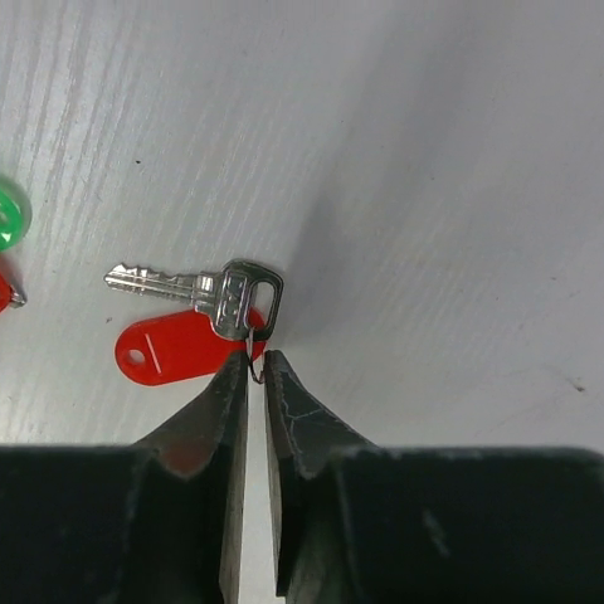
Can you tell how far the small silver key at pixel (222, 296) is from the camera? Give it in cm. -> From the lens, the small silver key at pixel (222, 296) is about 15.0 centimeters away.
Please estimate the real-world length of the red-tagged key at pixel (178, 346), taking its longest visible dimension. Give it in cm. -> Measured end to end, the red-tagged key at pixel (178, 346) is approximately 3.5 centimeters.
